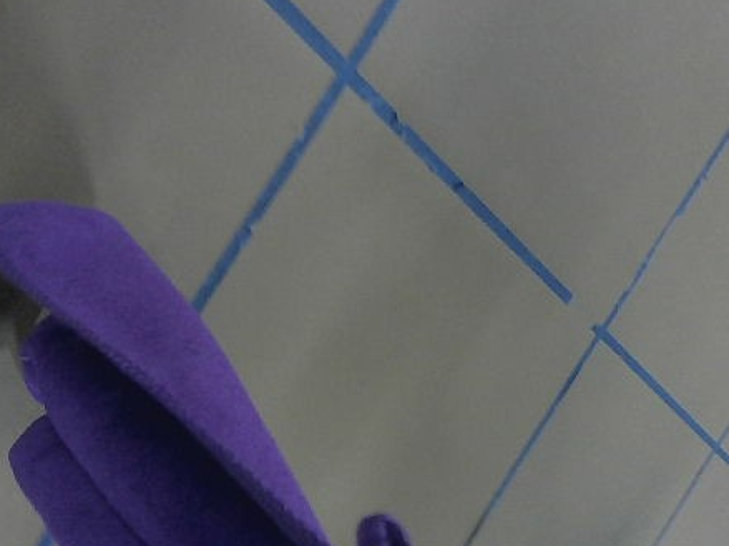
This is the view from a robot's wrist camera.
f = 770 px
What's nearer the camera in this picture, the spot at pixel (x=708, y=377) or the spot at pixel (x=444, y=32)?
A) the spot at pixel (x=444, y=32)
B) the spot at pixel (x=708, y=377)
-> A
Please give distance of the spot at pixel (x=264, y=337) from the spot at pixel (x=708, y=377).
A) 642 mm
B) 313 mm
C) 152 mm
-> A
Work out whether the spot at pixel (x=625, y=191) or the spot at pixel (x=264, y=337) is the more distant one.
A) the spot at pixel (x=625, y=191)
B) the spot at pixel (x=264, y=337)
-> A
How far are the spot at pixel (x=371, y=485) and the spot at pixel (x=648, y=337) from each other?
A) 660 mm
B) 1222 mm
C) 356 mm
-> C
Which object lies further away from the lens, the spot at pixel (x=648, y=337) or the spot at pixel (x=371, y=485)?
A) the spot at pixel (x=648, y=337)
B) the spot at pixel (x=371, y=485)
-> A
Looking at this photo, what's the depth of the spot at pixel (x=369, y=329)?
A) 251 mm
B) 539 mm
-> B
